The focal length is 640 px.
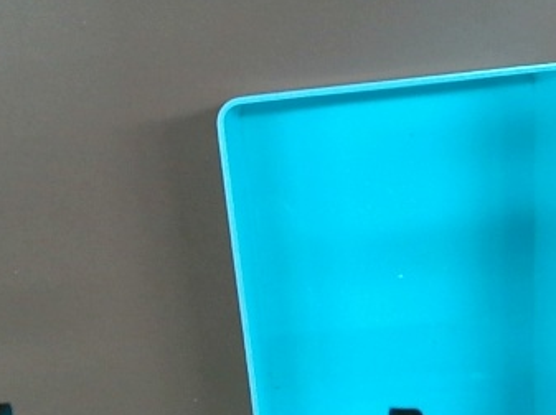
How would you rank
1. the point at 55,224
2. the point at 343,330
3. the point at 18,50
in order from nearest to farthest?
the point at 18,50
the point at 55,224
the point at 343,330

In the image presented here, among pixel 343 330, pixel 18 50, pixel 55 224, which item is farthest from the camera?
pixel 343 330

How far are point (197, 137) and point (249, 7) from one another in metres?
0.103

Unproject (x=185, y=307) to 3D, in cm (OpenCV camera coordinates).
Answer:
(-7.5, 8.0, 51.3)

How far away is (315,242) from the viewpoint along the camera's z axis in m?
0.504

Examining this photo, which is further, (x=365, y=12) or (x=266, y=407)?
(x=266, y=407)

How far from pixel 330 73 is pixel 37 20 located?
8.58 inches

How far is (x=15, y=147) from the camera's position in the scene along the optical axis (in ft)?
1.560

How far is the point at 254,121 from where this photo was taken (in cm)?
47.7

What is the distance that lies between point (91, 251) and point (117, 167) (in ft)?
0.236

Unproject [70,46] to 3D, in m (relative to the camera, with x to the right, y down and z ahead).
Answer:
(-0.153, -0.118, 0.458)

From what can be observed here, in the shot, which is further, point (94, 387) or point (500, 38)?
point (94, 387)

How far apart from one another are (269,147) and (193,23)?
0.107 metres

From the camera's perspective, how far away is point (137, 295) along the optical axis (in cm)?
51.0

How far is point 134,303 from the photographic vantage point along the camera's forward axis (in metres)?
0.511

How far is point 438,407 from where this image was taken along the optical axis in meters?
0.545

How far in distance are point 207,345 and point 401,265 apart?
16.9 cm

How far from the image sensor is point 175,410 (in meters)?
0.537

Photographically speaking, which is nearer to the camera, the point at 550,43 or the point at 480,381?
the point at 550,43

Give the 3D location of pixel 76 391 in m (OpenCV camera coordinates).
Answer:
(-0.169, 0.154, 0.529)

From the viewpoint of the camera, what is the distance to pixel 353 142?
1.589 feet

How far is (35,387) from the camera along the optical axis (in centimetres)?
52.7

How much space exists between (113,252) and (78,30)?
0.172m
